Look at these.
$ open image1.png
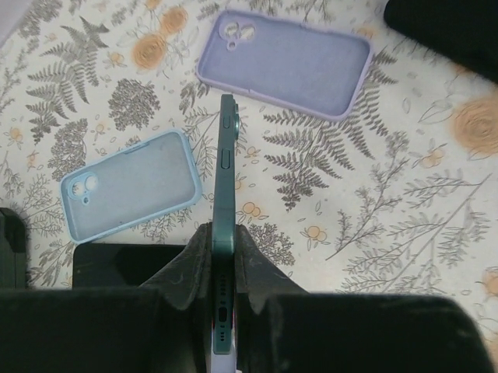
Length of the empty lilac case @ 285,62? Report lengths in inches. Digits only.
6.0
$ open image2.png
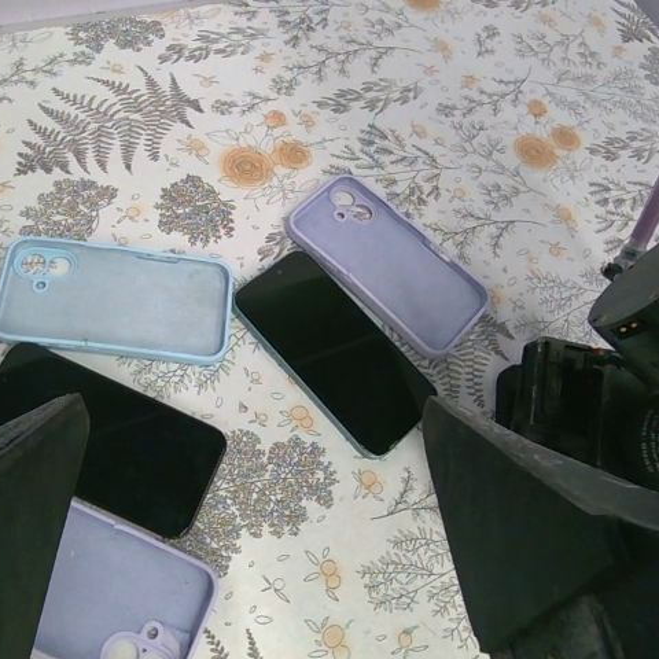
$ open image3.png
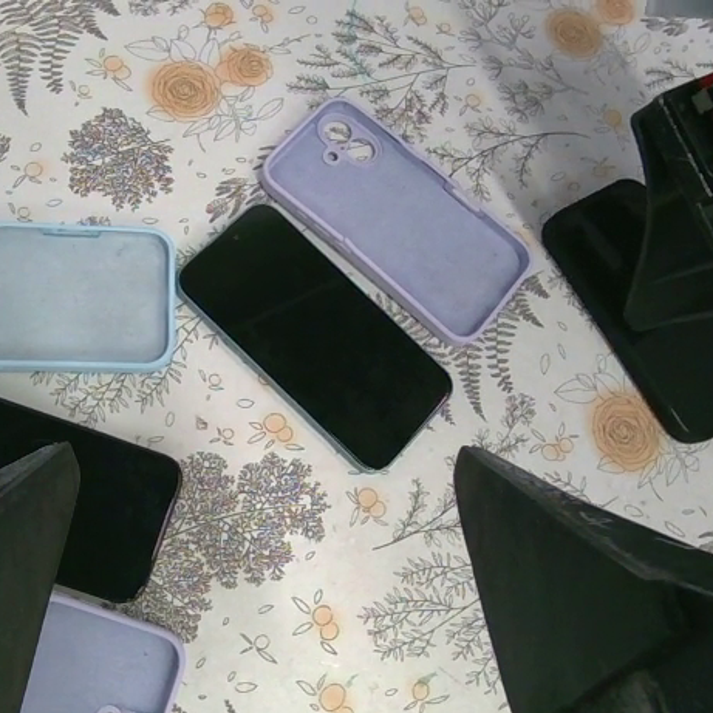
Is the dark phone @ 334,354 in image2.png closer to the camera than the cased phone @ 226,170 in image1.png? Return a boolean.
false
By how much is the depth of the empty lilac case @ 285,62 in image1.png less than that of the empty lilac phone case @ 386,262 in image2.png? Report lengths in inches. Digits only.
5.3
